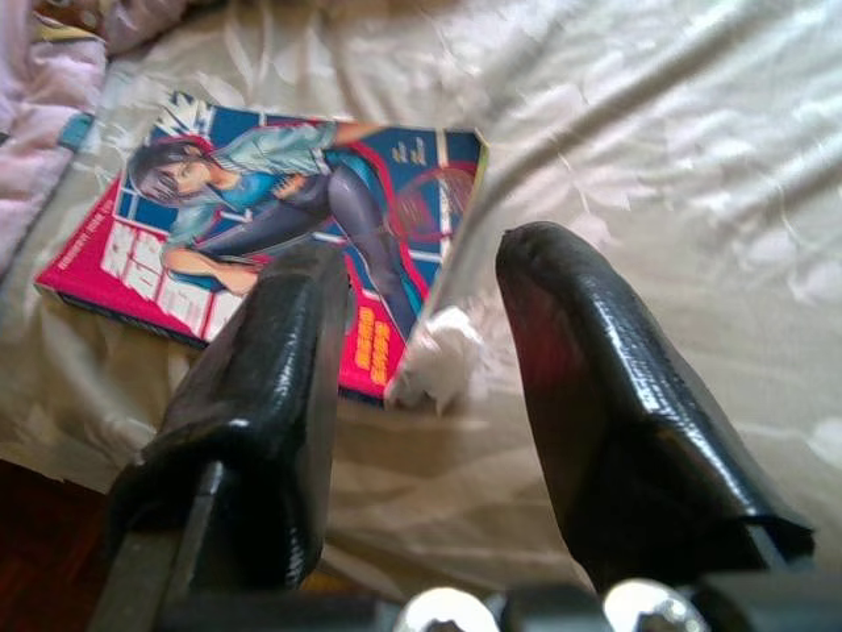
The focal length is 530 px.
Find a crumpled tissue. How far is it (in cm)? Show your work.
Location: (434, 360)
Endpoints: (422, 403), (461, 311)
Size in the image = √((461 − 422)² + (403 − 311)²) = 100 px
Real size ≈ 4.5 cm
Depth = focal length × real size / size in the image = 530 × 4.5 / 100 = 23.9 cm
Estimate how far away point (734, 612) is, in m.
0.05
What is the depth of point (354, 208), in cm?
27.4
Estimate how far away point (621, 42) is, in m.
0.34
